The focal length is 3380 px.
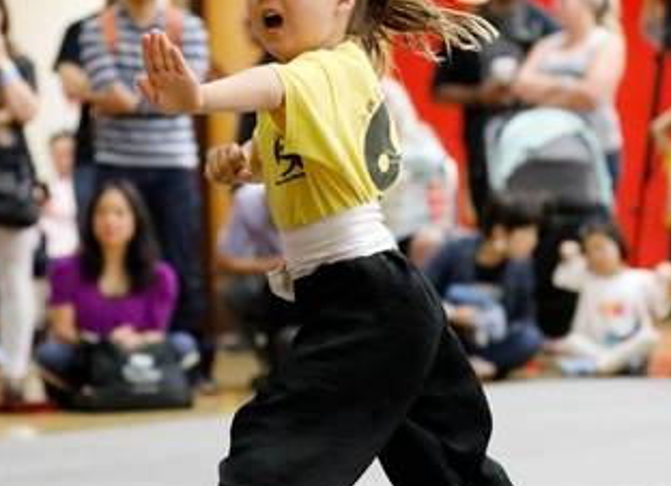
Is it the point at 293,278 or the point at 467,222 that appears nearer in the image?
the point at 293,278

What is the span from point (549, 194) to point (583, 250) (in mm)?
387

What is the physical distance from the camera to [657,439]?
31.0ft

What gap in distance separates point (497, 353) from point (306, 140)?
896 centimetres

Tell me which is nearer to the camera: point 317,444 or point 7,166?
point 317,444

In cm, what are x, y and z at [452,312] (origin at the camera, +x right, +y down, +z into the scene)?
(47, 28, 1349)

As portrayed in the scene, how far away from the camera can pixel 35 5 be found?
22849 millimetres

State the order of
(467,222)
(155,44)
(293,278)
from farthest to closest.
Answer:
(467,222) → (293,278) → (155,44)

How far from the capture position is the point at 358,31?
5177mm

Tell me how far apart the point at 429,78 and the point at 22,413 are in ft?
19.4

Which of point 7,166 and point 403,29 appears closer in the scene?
point 403,29

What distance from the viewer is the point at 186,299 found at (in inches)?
511

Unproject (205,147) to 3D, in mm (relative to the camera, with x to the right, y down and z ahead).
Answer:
(-768, -565, 19943)

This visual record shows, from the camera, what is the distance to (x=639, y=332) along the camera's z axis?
13583 millimetres

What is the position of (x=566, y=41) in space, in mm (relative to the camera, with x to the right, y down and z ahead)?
(979, -852, 14352)

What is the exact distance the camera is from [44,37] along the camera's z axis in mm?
22815

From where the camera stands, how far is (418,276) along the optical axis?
4989mm

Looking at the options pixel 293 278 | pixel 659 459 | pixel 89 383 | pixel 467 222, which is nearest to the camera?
pixel 293 278

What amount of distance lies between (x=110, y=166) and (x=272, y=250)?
1.05 m

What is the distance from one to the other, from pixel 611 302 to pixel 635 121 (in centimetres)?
666

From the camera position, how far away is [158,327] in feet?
41.0

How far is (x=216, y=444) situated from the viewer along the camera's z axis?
9.89m

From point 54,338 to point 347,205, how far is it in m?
7.72
